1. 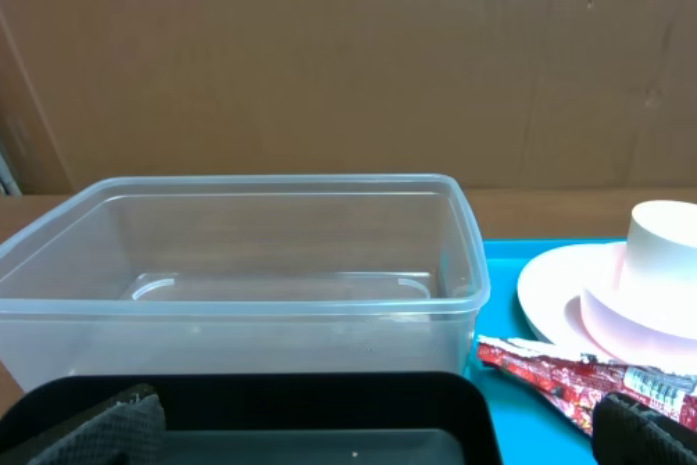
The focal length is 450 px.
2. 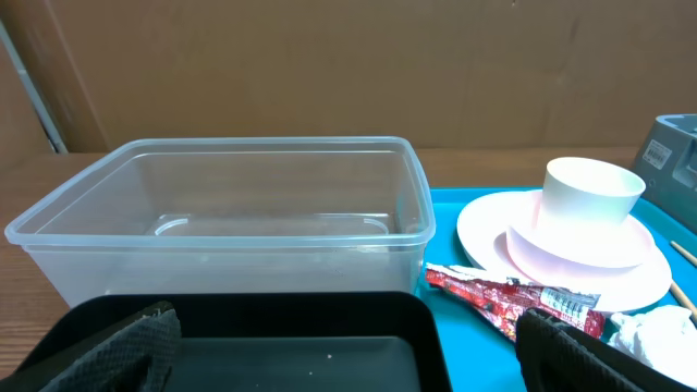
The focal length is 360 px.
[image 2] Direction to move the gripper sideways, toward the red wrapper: right.
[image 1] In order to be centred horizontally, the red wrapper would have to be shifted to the left.
